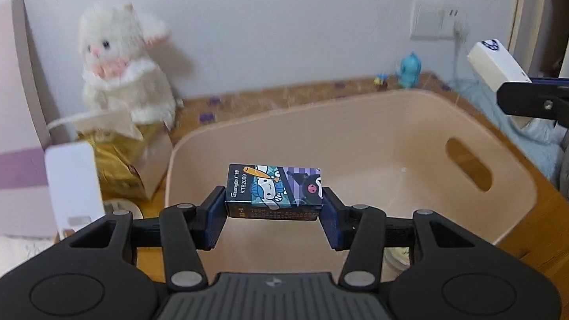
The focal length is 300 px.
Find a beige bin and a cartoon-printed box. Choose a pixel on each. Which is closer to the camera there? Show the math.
Beige bin: pixel (377, 147), depth ≈ 34.5 cm
Cartoon-printed box: pixel (263, 191), depth ≈ 14.0 cm
Comparison: 14.0 < 34.5
Closer to the camera: cartoon-printed box
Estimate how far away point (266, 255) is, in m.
0.281
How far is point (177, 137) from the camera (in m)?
0.458
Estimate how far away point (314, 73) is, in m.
0.586
